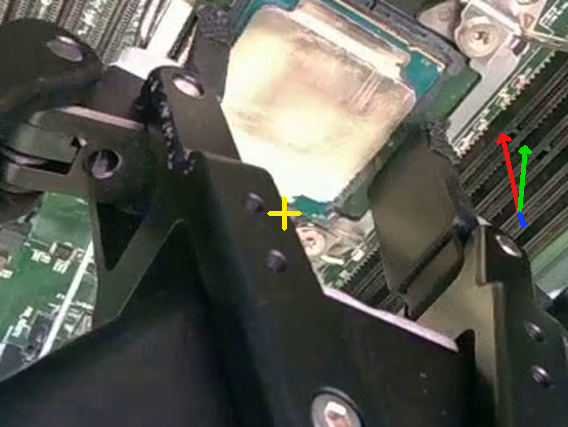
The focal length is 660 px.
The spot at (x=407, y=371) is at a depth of 86 millimetres.
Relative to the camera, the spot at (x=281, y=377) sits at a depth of 65 millimetres.
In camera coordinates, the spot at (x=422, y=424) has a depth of 80 millimetres.
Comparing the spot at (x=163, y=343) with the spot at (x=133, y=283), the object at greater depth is the spot at (x=133, y=283).
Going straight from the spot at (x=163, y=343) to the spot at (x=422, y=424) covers 32 millimetres.
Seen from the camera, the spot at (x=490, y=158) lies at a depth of 167 millimetres.
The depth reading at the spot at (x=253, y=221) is 83 millimetres.
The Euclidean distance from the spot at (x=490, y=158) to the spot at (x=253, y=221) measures 102 millimetres.
